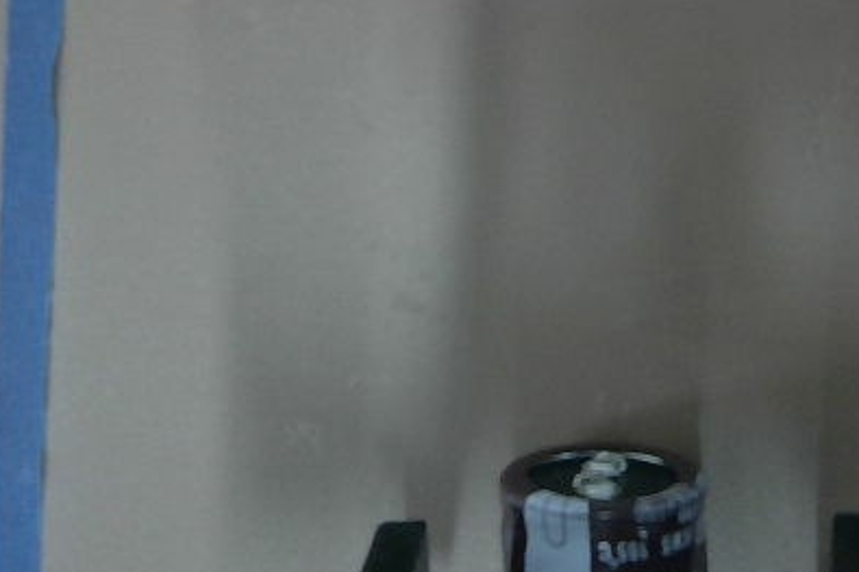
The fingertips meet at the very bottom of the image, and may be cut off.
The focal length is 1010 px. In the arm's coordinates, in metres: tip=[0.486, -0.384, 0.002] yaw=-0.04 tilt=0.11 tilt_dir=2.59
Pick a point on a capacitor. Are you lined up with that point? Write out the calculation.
Capacitor: at (601, 520)
Spot straight below the gripper: (625, 569)
Error right in the image ~ -0.003 m
Error up in the image ~ 0.017 m
Image right, in the arm's axes = (cos(yaw), sin(yaw)) = (cos(-0.04), sin(-0.04)) = (0.999, -0.040)
Image up, in the arm's axes = (-sin(yaw), cos(yaw)) = (0.040, 0.999)
Move = error right * image right + error up * image up = -0.003 * (0.999, -0.040) + 0.017 * (0.040, 0.999) = (-0.002, 0.017) m
Target = tip + move = (0.486, -0.384) + (-0.002, 0.017) = (0.484, -0.367) m
Length of the move = sqrt((-0.002)**2 + 0.017**2) = 0.017 m
Lined up (within 0.02 m)? 0.017 < 0.02, so yes
